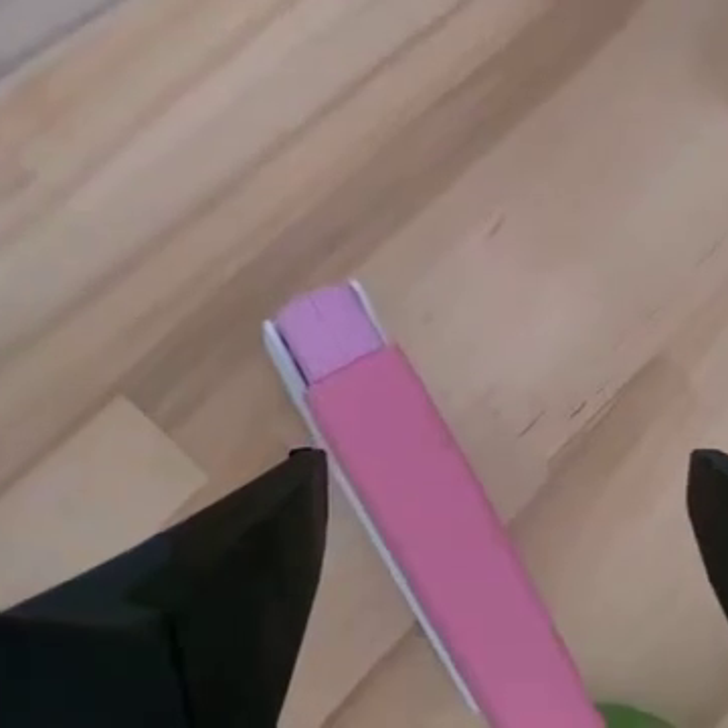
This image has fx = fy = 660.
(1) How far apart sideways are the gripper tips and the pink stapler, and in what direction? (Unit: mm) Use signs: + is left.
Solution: 25
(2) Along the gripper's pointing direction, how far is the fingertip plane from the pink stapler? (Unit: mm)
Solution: 69
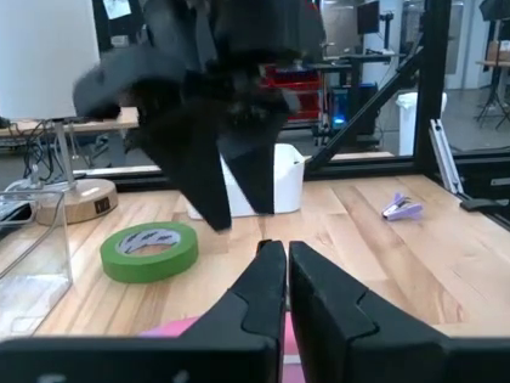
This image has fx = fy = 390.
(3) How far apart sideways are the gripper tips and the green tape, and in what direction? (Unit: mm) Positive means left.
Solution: 152
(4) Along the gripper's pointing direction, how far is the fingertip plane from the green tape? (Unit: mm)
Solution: 297
